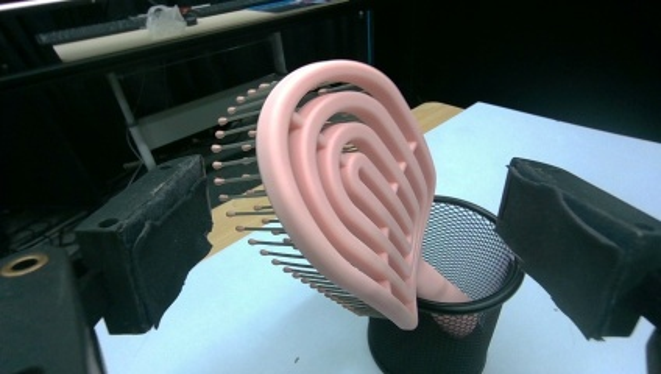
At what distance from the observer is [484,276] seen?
208 millimetres

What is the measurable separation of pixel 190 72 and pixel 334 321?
5.086 ft

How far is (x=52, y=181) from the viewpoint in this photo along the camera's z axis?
1257 millimetres

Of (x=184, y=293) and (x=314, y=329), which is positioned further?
(x=184, y=293)

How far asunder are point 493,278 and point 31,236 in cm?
159.9

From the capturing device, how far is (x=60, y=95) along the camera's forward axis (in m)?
1.213

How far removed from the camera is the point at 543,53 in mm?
981

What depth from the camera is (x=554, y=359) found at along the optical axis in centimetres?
23.0

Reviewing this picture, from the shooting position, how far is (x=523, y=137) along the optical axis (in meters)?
0.474

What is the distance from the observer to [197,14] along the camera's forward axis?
4.192 feet

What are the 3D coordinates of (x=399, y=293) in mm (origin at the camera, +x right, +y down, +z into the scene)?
(25, 38, 122)

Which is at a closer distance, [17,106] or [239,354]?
[239,354]

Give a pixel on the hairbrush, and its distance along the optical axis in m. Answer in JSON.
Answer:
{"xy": [351, 187], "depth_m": 0.105}

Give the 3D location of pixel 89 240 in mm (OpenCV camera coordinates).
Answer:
(-45, 10, 63)

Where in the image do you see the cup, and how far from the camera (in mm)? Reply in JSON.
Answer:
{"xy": [459, 310], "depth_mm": 159}

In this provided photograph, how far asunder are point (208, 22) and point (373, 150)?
123.0 centimetres

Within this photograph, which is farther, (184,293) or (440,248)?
(184,293)

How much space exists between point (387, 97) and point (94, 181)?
5.184 ft

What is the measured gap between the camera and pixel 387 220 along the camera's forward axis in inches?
4.76
